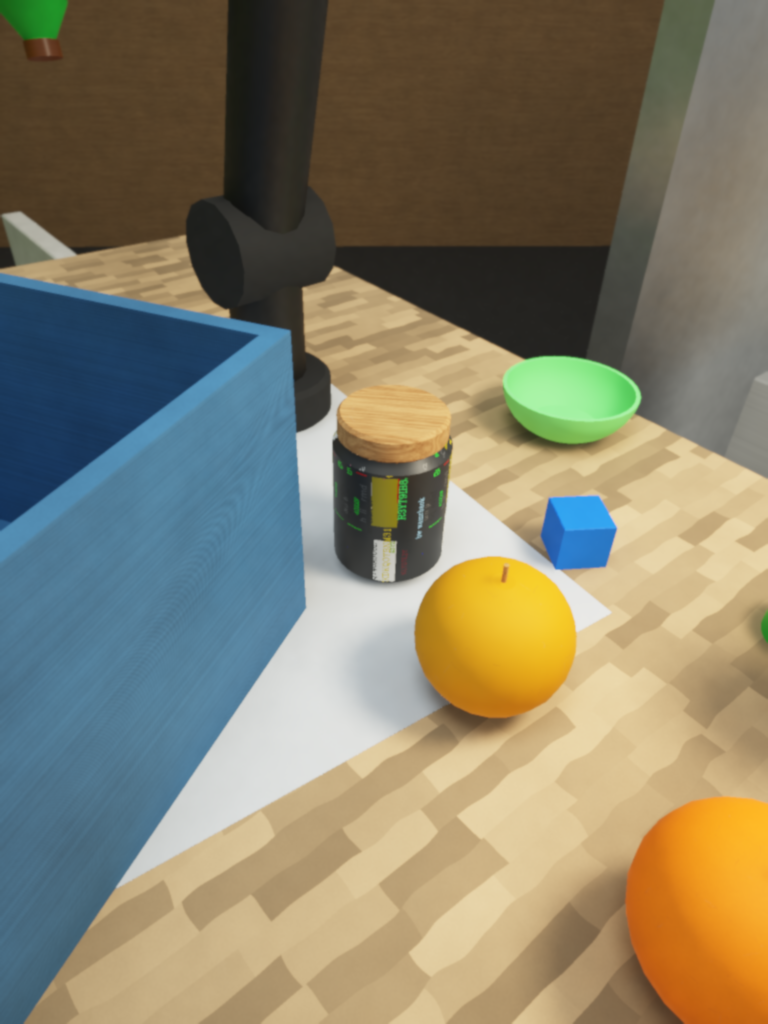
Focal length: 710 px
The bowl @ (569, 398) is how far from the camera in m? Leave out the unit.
0.600
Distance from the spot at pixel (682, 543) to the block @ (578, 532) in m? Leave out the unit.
0.091
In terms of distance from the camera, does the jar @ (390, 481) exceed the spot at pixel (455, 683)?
Yes
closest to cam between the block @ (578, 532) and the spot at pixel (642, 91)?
block @ (578, 532)
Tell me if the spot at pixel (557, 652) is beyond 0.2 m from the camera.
Yes
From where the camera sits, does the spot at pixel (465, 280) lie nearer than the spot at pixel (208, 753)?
No
